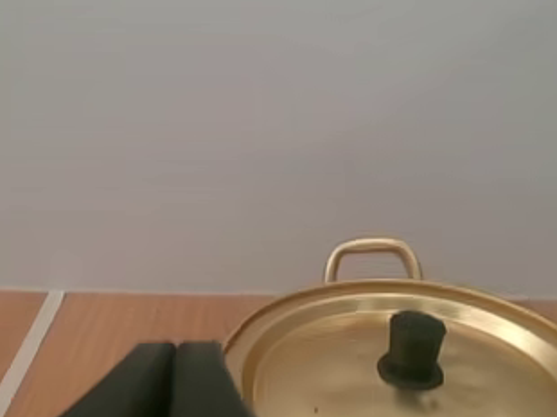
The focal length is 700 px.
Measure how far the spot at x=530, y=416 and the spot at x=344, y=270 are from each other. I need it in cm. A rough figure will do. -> 24 centimeters
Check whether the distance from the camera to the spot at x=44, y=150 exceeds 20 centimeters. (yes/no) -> Yes
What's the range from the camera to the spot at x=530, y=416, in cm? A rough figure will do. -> 28 centimeters
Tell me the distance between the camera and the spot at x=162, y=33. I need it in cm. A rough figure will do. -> 44 centimeters
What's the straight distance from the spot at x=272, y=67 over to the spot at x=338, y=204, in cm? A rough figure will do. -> 10 centimeters
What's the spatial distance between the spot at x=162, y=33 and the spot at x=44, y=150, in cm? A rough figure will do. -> 11 centimeters
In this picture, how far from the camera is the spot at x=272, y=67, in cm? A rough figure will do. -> 45 centimeters
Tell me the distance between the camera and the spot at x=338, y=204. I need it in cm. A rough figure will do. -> 48 centimeters
